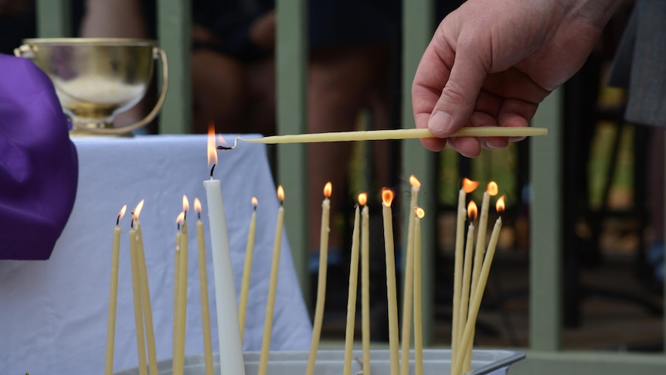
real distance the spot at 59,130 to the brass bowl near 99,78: 24.7 cm
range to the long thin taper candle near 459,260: 101.1 cm
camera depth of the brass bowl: 135.0 cm
